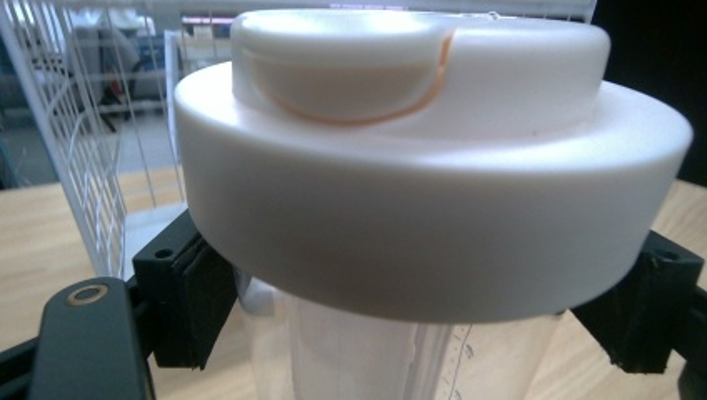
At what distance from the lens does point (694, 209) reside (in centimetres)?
40.2

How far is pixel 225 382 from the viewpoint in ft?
0.673

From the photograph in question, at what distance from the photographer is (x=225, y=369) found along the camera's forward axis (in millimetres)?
213

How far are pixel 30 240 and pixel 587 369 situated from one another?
0.448m

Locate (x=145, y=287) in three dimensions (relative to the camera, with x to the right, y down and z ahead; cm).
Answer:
(-4.1, 1.7, 7.1)

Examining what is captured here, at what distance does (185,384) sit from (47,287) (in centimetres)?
15.5

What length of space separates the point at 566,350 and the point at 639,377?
3.9cm

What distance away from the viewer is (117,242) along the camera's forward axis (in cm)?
28.2

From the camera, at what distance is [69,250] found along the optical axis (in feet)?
1.018

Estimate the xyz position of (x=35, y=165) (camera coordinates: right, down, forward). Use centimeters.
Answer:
(-123.6, -13.4, 139.6)

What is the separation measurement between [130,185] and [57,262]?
0.479 feet

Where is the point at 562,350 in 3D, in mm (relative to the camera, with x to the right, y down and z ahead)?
(132, 95, 228)

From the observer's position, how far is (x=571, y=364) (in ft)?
0.718

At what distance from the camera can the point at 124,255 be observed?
293 millimetres

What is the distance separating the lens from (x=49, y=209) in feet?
1.220

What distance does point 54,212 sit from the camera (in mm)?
368
